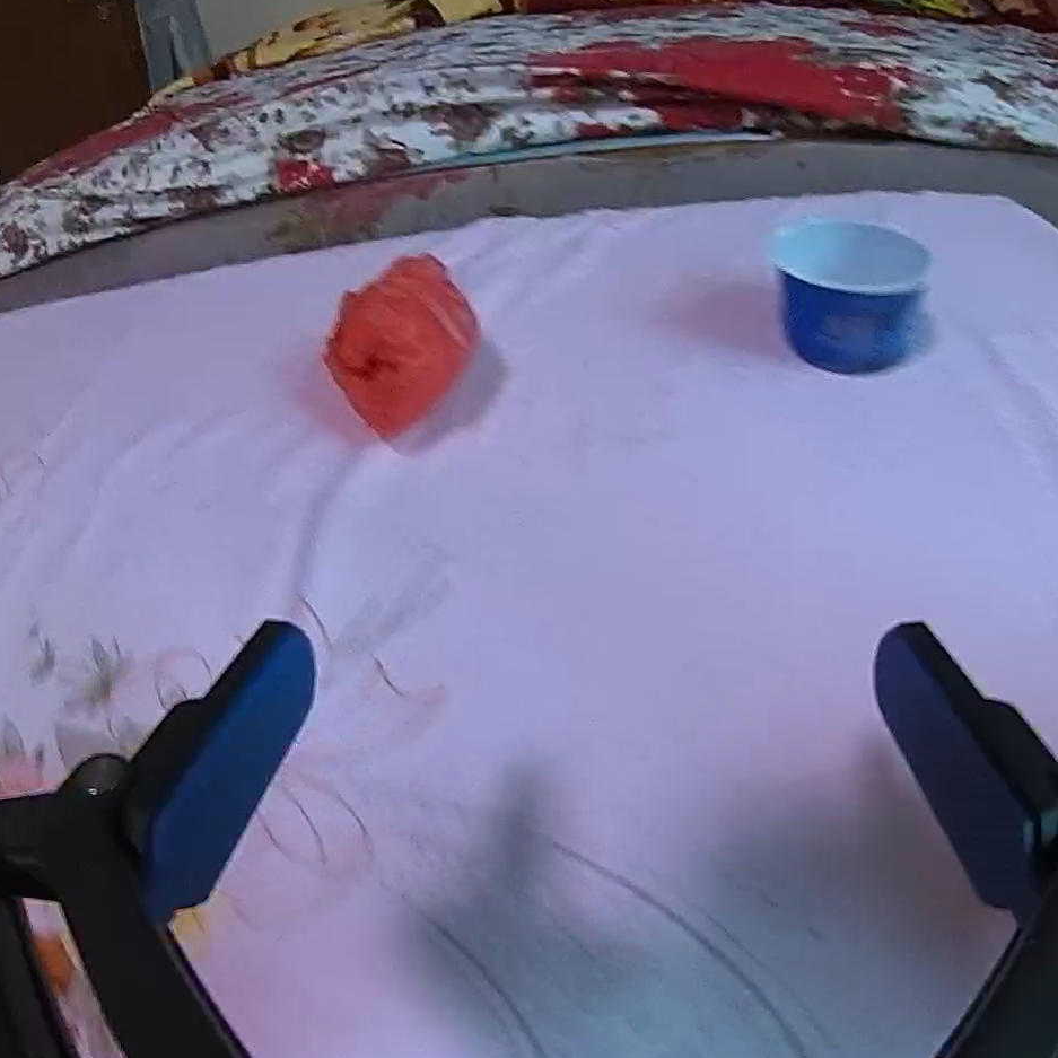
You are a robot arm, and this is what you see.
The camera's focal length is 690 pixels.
> Given a maximum jaw aperture of 0.05 metres, is the crumpled red plastic bag at [400, 344] narrow enough to be grasped between the jaws? Reply YES or NO.
NO
> Moving the upright blue paper cup toward the crumpled red plastic bag at [400, 344]: is that a move to the left or to the right in this view?
left
